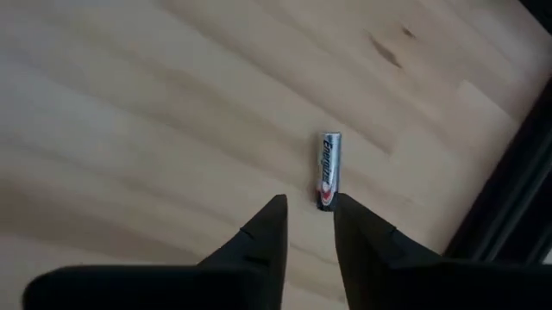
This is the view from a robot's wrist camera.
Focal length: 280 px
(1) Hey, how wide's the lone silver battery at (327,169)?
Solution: around 1.3 cm
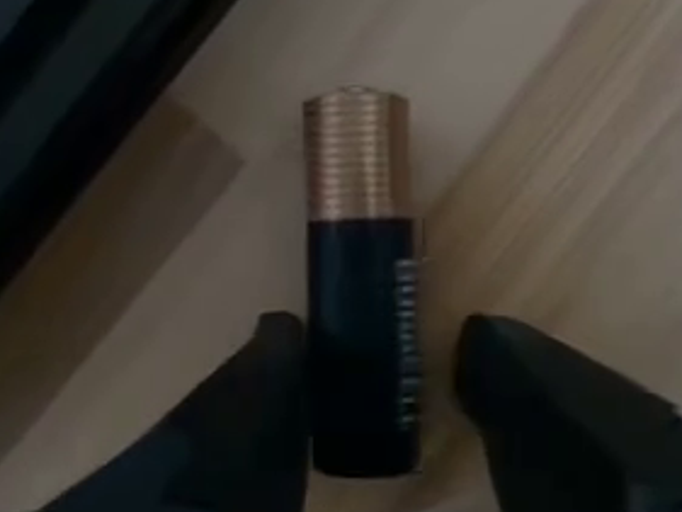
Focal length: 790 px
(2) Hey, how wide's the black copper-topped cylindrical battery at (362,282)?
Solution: around 1.3 cm
